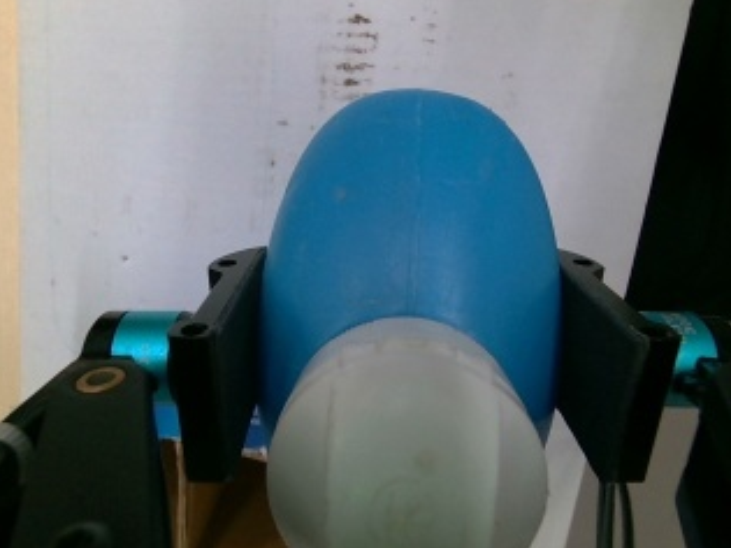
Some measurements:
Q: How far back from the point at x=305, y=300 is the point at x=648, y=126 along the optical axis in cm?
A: approximately 29.6 cm
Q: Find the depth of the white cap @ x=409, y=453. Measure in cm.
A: approximately 5.9 cm
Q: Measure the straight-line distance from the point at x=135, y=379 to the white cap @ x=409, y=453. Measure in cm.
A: approximately 4.0 cm
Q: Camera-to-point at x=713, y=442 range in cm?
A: approximately 7.0 cm
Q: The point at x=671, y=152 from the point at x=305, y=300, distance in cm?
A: approximately 53.9 cm
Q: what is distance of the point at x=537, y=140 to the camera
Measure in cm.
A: approximately 38.7 cm
